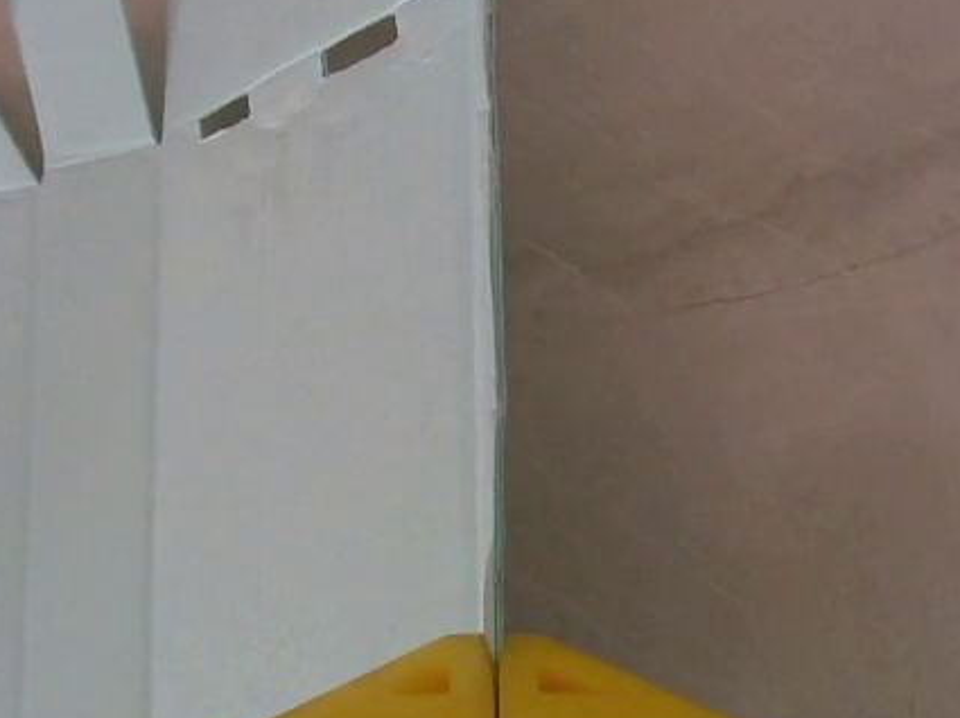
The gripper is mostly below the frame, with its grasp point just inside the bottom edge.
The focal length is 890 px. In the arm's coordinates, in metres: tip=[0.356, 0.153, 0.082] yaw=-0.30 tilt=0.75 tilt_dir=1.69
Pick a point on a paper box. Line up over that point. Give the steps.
Paper box: at (222, 393)
Where the gripper would land: (636, 625)
Error right in the image ≈ -0.077 m
Error up in the image ≈ 0.044 m
Image right, in the arm's axes = (cos(yaw), sin(yaw)) = (cos(-0.30), sin(-0.30)) = (0.955, -0.296)
Image up, in the arm's axes = (-sin(yaw), cos(yaw)) = (0.296, 0.955)
Move = error right × image right + error up × image up = -0.077 × (0.955, -0.296) + 0.044 × (0.296, 0.955) = (-0.061, 0.065) m
New position = tip + move = (0.356, 0.153) + (-0.061, 0.065) = (0.295, 0.218) m
Length of the move = √((-0.061)² + 0.065²) = 0.089 m
Lined up to begin with (within 0.02 m)? 0.089 ≥ 0.02, so no
